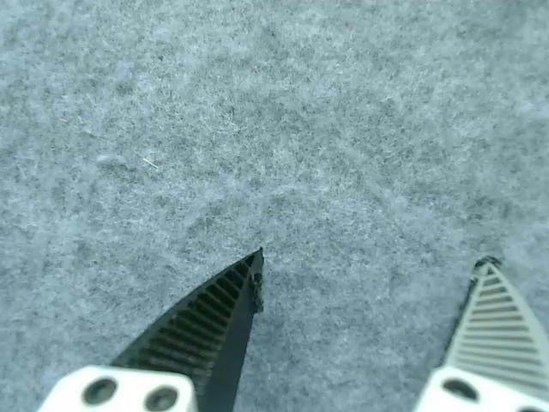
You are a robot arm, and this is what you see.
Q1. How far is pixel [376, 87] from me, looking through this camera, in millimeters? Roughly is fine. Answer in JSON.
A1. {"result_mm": 134}

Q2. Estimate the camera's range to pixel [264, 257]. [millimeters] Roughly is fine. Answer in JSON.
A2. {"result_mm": 135}

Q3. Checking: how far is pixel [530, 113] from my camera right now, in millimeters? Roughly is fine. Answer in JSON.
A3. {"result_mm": 129}

